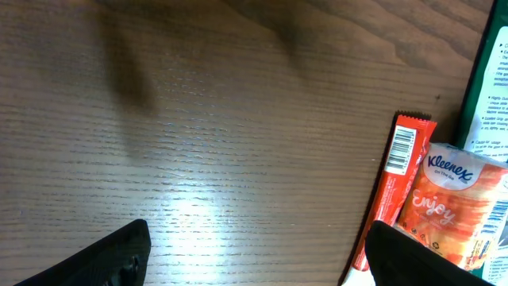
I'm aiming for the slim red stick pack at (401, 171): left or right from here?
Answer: right
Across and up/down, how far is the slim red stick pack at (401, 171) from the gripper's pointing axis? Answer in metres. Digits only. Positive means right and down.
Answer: (0.104, 0.026)
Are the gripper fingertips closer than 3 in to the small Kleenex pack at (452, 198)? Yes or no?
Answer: No
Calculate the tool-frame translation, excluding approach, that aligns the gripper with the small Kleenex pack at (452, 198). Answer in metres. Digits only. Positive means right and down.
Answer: (0.130, 0.034)
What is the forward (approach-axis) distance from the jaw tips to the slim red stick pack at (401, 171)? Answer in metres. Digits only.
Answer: 0.084
